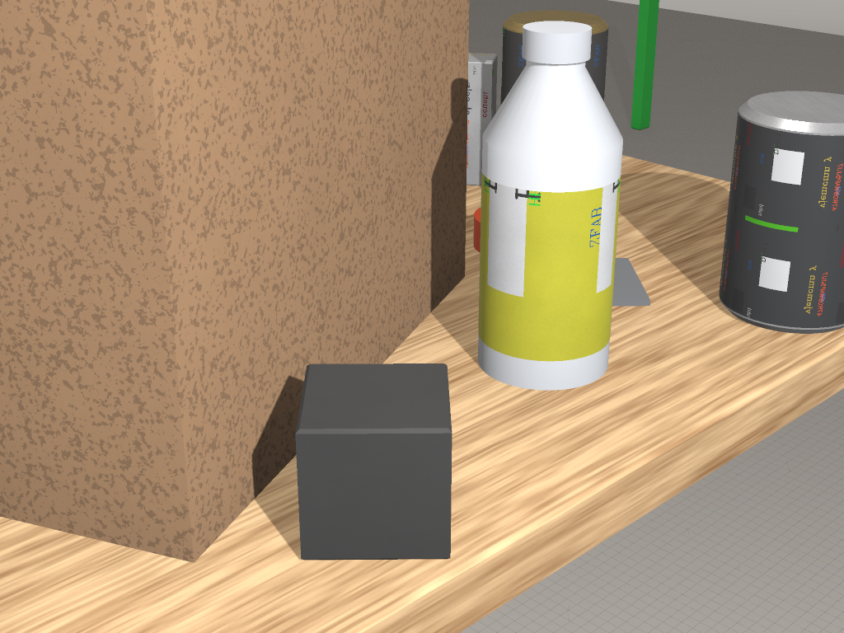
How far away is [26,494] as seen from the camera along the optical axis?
0.468 meters

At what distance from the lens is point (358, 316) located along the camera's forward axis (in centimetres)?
56.6

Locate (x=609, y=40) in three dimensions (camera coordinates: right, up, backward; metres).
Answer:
(0.737, 1.083, -4.878)

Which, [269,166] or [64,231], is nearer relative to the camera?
[64,231]

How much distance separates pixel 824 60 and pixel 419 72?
4296 mm

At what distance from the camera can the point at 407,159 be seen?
59.5 centimetres

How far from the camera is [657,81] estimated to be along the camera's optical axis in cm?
423.7

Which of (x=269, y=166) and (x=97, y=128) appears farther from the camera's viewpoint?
(x=269, y=166)

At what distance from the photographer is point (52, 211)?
413 mm

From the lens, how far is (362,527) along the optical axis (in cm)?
44.5

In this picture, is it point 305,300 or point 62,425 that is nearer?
point 62,425

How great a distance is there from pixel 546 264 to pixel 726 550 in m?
1.226

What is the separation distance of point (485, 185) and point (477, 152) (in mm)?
298

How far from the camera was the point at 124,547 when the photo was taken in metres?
0.459

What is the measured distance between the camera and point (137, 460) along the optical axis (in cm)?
44.2

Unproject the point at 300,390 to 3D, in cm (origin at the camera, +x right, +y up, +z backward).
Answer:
(-5.1, -3.1, -51.7)

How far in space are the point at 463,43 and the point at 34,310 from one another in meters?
0.300

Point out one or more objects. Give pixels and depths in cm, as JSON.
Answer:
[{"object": "bottle", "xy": [549, 219], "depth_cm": 54.3}, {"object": "can", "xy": [786, 213], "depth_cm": 61.0}]
